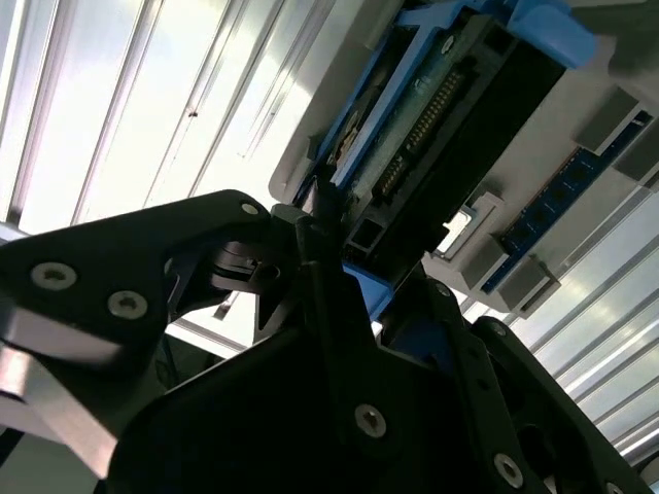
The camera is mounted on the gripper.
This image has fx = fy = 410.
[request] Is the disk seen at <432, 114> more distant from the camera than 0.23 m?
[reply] No.
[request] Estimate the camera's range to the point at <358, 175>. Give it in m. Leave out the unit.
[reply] 0.146
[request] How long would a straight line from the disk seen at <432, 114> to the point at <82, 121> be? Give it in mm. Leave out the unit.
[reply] 232
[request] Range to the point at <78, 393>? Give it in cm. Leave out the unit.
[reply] 6.3
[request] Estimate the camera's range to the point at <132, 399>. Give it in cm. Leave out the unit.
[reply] 6.6
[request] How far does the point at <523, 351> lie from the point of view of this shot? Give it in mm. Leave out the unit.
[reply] 116
